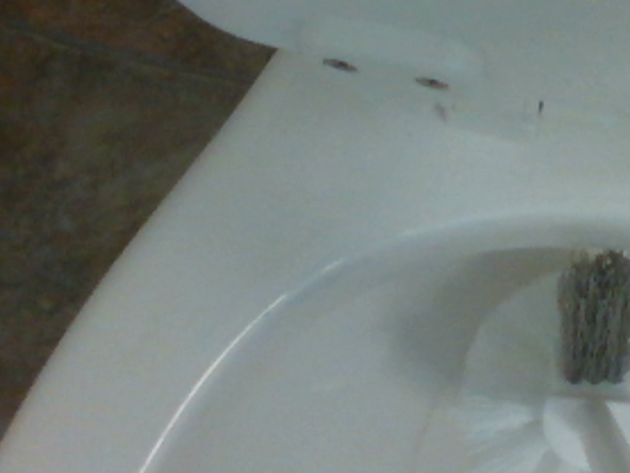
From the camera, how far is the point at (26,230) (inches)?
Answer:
28.0 inches.
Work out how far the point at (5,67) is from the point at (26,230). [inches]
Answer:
3.3 inches.
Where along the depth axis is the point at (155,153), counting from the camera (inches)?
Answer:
27.8 inches.
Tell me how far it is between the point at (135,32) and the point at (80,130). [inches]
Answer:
2.2 inches.
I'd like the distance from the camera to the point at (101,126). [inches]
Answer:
27.9 inches.
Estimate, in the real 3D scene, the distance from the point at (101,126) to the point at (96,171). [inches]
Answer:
0.9 inches.
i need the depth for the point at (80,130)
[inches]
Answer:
27.9 inches.
